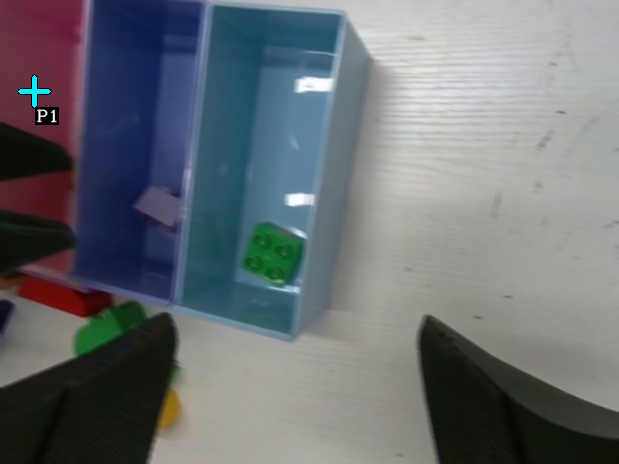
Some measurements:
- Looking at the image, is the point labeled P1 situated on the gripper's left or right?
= left
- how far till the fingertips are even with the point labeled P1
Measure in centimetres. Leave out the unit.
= 22.3
